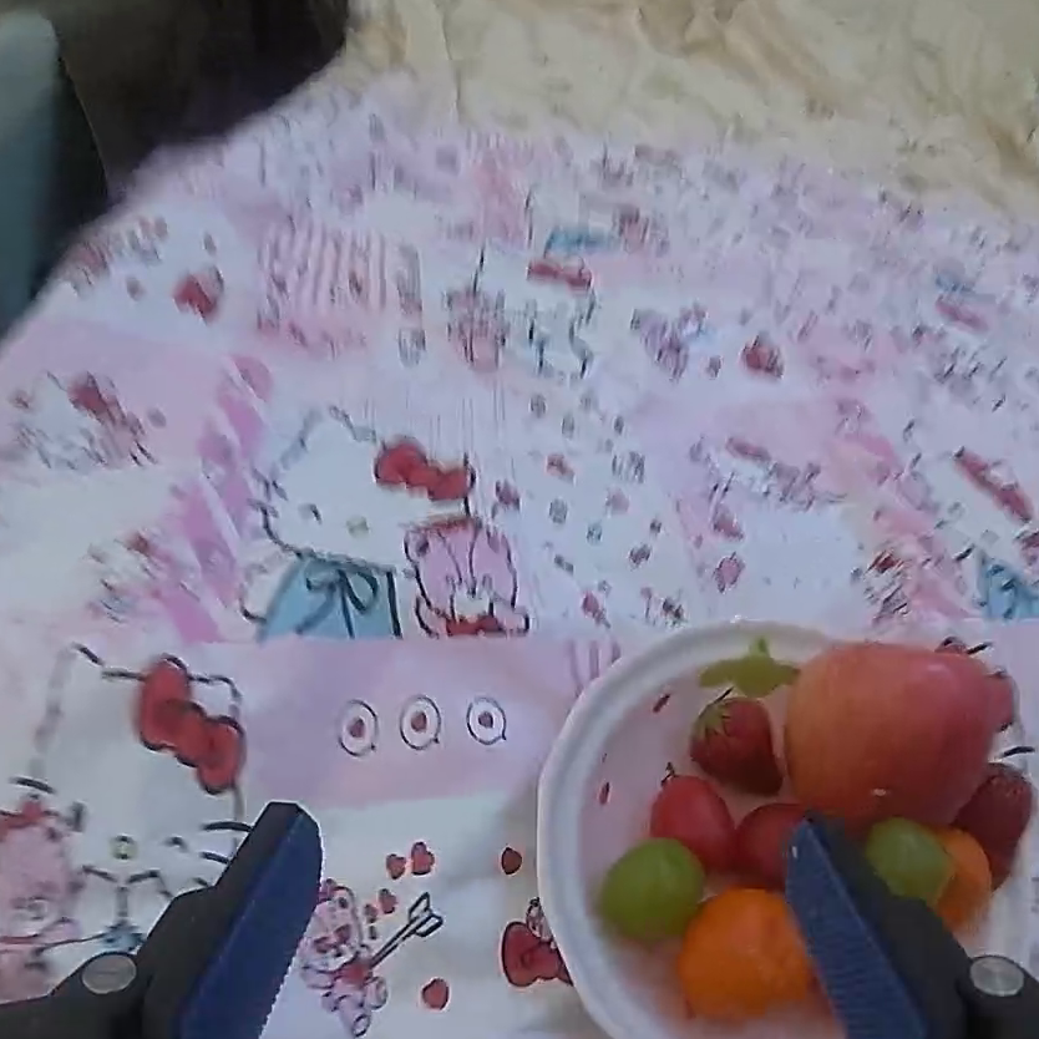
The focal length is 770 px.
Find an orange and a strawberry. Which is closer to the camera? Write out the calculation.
Orange: at (743, 959), depth ≈ 21.1 cm
Strawberry: at (729, 734), depth ≈ 26.7 cm
Compare the depths: 21.1 < 26.7
Answer: orange
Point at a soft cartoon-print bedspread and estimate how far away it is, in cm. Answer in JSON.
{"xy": [375, 425], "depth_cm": 34.6}
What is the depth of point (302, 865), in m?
0.105
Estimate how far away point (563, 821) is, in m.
0.245
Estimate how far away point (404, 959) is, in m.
0.224
